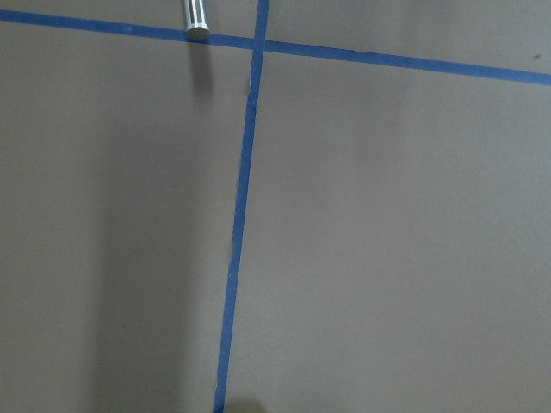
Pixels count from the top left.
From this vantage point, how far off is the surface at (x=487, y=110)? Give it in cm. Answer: roughly 37.4 cm
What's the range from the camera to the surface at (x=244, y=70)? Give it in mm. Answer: roughly 365 mm
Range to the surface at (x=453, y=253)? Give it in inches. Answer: roughly 14.8 in
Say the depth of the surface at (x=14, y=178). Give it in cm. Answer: roughly 36.1 cm
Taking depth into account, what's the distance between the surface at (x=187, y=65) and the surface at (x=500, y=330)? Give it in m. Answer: roughly 0.387 m
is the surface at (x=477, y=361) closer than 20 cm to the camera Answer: no
